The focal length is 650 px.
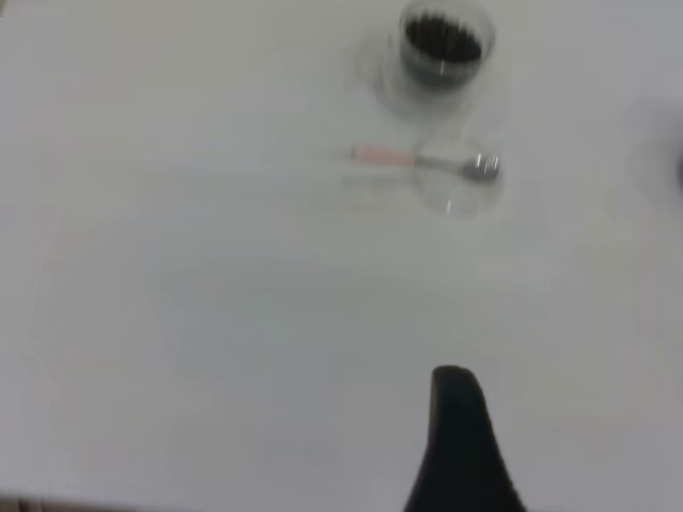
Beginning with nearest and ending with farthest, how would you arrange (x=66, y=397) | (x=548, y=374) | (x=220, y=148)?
1. (x=66, y=397)
2. (x=548, y=374)
3. (x=220, y=148)

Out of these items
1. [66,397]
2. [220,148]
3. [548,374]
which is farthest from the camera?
[220,148]

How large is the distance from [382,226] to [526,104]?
0.21 meters

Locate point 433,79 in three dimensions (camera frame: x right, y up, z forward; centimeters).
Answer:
(7.6, 16.4, 58.4)

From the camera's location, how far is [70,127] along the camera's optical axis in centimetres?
57.2

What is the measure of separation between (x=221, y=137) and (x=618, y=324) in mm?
380

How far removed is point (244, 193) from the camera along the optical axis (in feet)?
1.85

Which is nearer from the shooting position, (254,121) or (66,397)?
(66,397)

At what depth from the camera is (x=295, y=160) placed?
0.59m

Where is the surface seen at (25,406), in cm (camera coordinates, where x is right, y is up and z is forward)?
(-22.7, -10.1, 46.3)

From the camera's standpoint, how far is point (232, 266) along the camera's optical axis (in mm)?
533

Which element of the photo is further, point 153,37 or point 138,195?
point 153,37

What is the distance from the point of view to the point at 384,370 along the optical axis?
0.51 m

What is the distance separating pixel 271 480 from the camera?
462 mm

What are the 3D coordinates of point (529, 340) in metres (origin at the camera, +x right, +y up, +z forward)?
(0.148, -0.063, 0.536)

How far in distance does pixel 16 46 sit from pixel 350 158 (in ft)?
1.06

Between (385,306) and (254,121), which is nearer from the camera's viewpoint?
(385,306)

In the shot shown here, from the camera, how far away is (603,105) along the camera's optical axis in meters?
0.67

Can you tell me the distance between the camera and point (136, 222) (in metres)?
0.54

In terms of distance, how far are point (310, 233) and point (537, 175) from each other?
0.22 metres

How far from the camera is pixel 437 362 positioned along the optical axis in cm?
51.7

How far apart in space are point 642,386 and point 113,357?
41.2 cm

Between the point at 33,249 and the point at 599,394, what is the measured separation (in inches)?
18.08
